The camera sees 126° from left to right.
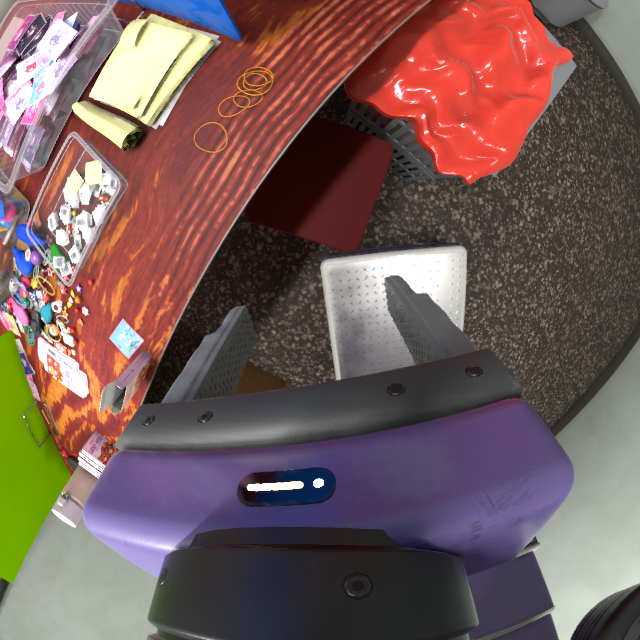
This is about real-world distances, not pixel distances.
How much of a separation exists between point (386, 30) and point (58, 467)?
1.270 m

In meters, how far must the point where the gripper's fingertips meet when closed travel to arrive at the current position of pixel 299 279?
0.974

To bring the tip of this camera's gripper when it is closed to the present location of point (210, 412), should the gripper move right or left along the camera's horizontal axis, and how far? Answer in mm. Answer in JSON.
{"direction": "left", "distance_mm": 28}

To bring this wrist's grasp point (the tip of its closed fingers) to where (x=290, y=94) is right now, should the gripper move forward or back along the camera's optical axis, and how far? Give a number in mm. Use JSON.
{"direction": "forward", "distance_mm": 91}

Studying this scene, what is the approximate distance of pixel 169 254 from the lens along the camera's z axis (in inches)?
14.15

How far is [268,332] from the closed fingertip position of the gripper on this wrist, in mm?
1082

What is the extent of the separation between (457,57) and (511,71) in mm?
111

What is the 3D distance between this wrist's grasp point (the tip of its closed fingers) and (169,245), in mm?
281

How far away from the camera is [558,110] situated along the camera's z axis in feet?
2.530

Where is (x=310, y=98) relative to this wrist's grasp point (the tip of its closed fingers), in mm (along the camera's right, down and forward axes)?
(-10, -257, 93)

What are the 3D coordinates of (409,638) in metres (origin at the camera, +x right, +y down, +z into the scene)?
(0.011, 0.038, 0.018)

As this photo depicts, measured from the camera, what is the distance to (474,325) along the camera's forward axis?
1235 mm

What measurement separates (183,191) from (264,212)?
0.310 m

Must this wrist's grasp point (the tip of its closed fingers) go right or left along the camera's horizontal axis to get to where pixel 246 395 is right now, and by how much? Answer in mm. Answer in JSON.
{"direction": "left", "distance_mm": 19}

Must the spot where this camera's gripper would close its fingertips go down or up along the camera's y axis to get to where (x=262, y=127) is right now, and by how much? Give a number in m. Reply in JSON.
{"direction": "up", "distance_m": 0.224}

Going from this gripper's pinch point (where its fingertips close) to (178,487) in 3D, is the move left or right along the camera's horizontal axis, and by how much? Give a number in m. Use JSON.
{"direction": "left", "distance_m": 0.028}

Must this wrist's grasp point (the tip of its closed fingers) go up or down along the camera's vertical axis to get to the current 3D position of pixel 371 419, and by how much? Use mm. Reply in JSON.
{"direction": "down", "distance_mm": 29}

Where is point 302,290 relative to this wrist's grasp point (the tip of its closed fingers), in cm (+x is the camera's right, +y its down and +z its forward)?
(-6.8, -11.0, 97.8)

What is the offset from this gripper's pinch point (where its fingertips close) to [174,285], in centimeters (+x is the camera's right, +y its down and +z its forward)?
(-20.6, -4.1, 19.3)

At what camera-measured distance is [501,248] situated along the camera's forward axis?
42.41 inches
